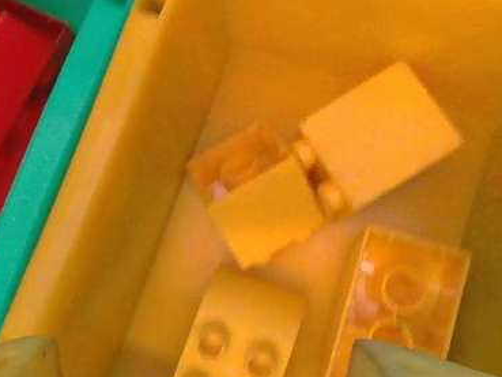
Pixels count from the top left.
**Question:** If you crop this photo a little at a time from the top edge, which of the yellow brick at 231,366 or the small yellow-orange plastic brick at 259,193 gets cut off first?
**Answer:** The small yellow-orange plastic brick

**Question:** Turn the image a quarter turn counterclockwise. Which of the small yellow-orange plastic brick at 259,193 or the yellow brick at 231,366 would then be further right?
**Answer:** The yellow brick

